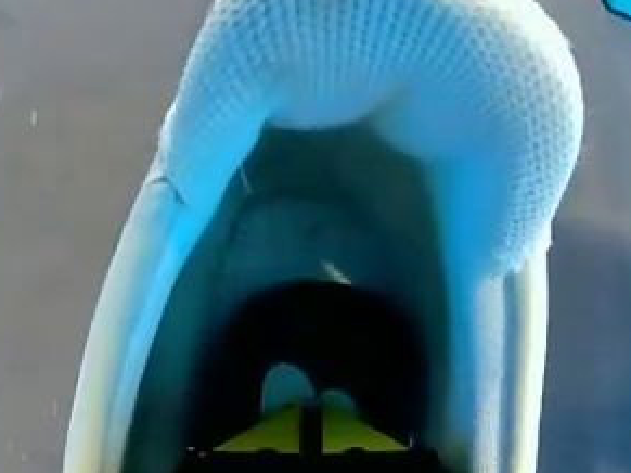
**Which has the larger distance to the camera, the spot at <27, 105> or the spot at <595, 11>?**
spot at <595, 11>

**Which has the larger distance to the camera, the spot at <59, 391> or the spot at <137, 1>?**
spot at <137, 1>

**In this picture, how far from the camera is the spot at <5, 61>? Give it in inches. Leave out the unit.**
5.8

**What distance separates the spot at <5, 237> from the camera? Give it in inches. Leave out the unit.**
5.2

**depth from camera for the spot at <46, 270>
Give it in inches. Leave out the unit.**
5.3

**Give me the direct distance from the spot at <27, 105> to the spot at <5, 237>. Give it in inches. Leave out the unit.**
2.0

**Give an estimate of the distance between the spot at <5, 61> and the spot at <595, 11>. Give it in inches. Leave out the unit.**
12.1

